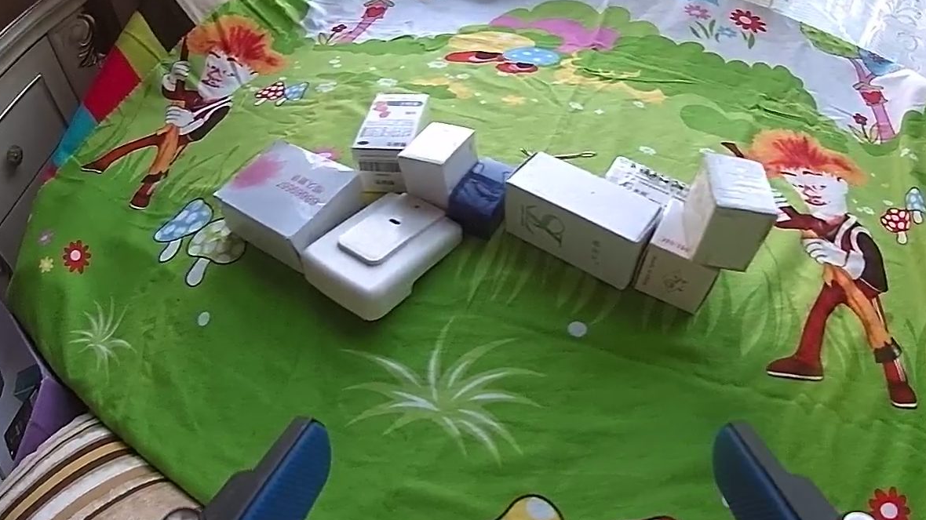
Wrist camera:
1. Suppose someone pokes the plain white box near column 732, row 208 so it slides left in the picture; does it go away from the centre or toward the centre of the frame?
toward the centre
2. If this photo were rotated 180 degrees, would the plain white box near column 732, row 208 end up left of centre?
yes
